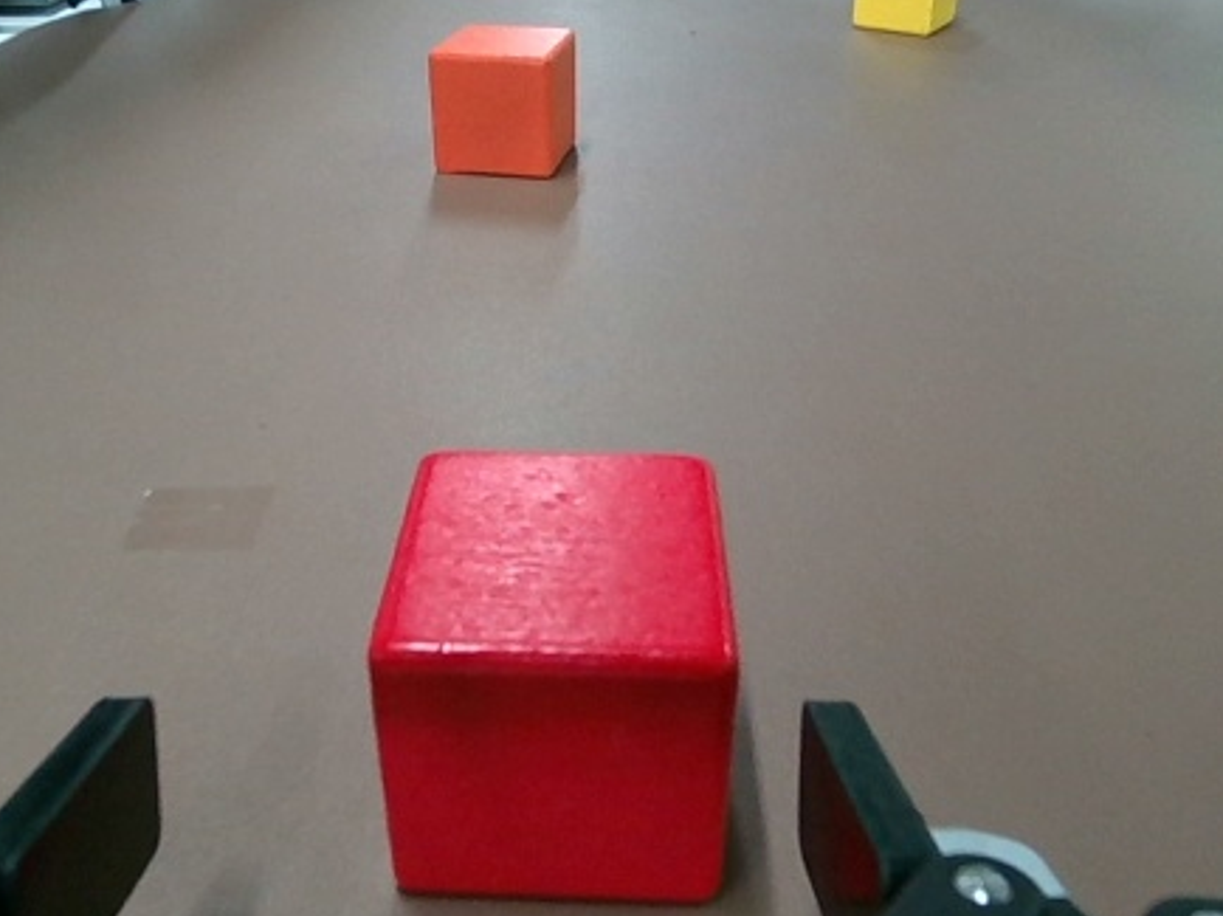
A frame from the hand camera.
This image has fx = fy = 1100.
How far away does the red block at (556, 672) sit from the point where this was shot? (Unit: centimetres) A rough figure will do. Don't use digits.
fourteen centimetres
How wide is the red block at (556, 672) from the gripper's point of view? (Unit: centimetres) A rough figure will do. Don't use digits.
five centimetres
